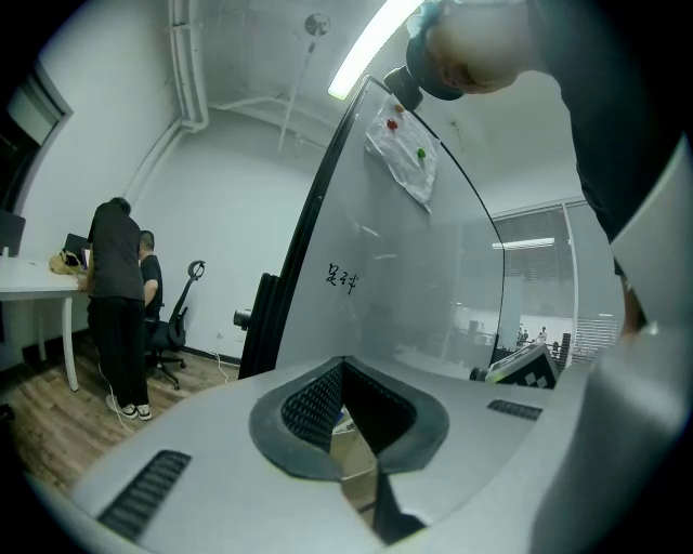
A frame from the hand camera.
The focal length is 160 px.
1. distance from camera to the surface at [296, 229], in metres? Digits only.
0.192
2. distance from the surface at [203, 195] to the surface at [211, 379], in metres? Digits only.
2.065
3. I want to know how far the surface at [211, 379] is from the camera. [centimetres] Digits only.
119.9
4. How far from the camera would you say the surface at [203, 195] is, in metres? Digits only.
1.479
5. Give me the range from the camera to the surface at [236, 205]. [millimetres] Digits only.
1699
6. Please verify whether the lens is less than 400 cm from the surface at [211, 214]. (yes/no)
yes
